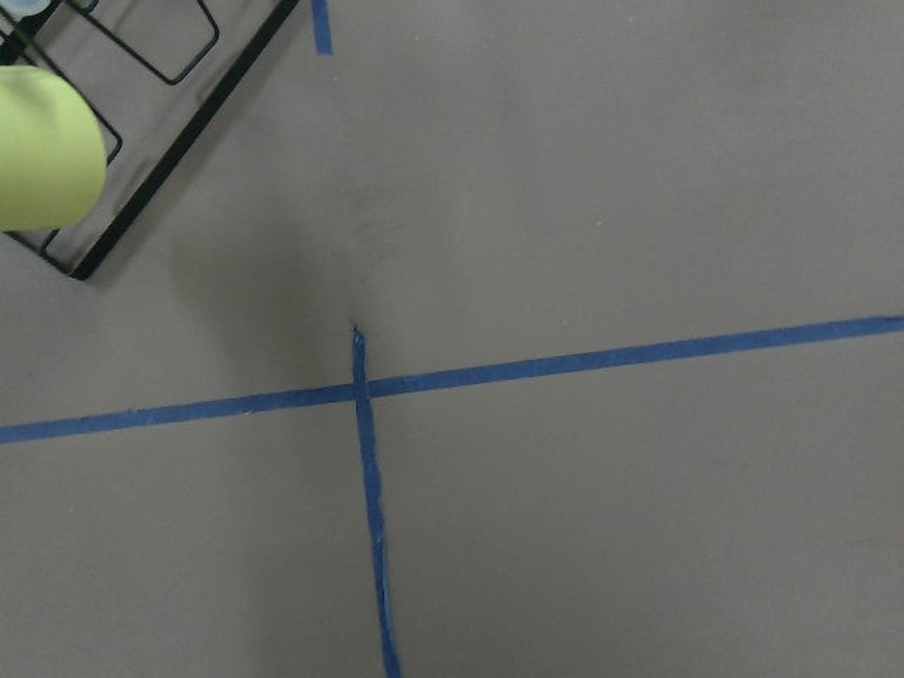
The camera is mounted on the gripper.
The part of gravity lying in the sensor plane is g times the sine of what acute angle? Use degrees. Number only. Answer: 8
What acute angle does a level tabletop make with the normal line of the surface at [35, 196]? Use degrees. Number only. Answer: 5
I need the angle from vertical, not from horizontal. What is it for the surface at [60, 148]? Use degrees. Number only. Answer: 20
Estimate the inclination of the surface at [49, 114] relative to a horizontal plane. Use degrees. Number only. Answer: 63
